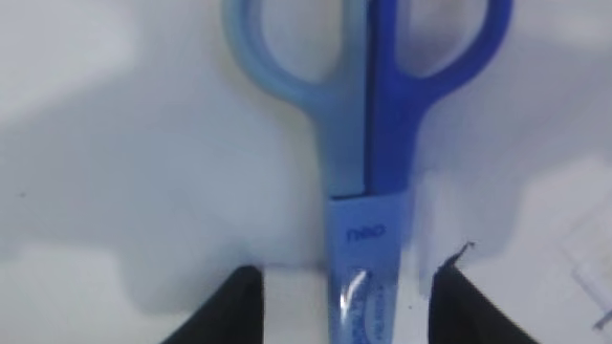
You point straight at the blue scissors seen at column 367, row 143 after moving 0.2 inches right and 1.6 inches up.
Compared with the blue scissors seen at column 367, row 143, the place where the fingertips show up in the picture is lower.
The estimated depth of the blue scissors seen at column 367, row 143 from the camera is 4.2 inches.
